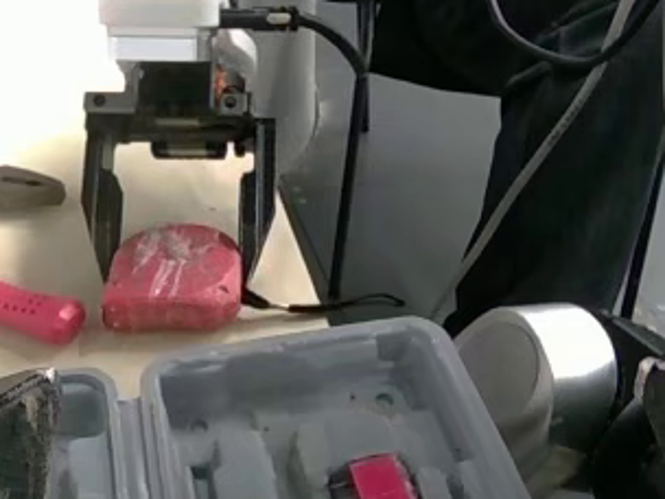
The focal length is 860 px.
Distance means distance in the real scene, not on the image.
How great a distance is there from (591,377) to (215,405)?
0.20 metres

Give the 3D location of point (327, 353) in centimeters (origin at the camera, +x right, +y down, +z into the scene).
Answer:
(-0.2, 4.0, 32.7)

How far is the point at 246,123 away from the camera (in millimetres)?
375

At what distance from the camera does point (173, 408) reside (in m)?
0.31

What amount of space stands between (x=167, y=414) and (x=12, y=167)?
18.1 cm

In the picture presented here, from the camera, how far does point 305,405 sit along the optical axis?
32.2cm

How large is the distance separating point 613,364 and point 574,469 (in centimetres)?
5.5

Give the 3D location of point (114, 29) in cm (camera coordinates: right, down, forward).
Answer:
(-7.9, -7.9, 31.5)

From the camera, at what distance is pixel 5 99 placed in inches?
19.33

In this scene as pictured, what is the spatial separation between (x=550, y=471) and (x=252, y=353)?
0.19m

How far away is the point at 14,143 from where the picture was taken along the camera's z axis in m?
0.46

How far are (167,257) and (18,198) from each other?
3.94 inches

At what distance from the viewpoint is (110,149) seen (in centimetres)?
36.9

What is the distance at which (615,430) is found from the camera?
406 mm

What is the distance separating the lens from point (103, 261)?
367mm

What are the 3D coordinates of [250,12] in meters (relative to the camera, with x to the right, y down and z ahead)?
(-0.031, -0.090, 0.334)

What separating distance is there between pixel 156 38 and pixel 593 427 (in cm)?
27.2

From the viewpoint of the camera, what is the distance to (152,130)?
1.213 feet
